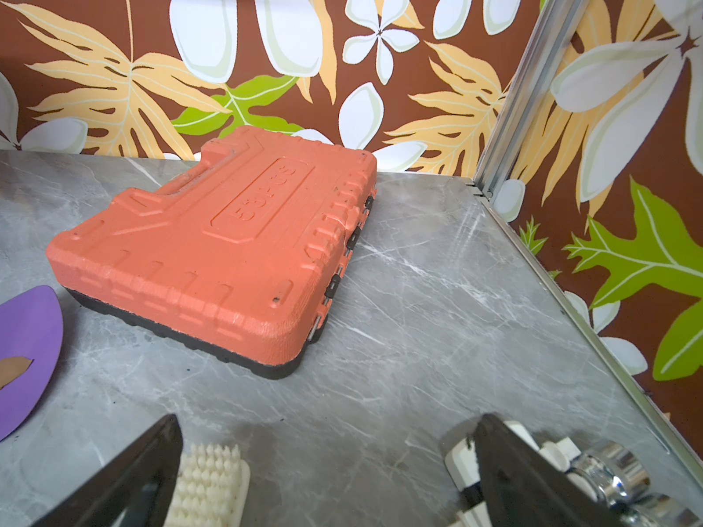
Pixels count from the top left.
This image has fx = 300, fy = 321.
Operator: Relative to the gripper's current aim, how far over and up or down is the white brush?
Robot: 2.1 inches to the left, 2.3 inches down
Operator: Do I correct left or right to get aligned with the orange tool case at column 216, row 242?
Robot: left
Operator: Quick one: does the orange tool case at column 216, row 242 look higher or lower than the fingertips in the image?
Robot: higher
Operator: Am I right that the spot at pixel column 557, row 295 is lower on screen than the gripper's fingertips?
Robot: no
